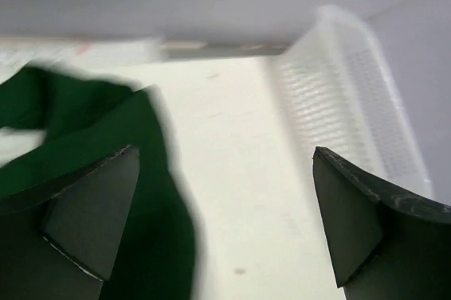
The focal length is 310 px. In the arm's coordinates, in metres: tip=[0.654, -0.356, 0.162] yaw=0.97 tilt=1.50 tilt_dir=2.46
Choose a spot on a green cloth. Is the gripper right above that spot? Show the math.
Green cloth: pixel (90, 118)
Going straight down, the gripper lands at: (95, 207)
Gap right in the picture ≈ -0.024 m
Gap up in the picture ≈ 0.063 m
Picture right, in the arm's axes = (cos(yaw), sin(yaw)) = (cos(0.97), sin(0.97)) = (0.565, 0.825)
Picture up, in the arm's axes = (-sin(yaw), cos(yaw)) = (-0.825, 0.565)
Move = gap right × picture right + gap up × picture up = -0.024 × (0.565, 0.825) + 0.063 × (-0.825, 0.565) = (-0.066, 0.016) m
New position = tip + move = (0.654, -0.356) + (-0.066, 0.016) = (0.588, -0.340) m
Length of the move = √((-0.066)² + 0.016²) = 0.068 m
Lined up (within 0.02 m)? 0.068 ≥ 0.02, so no
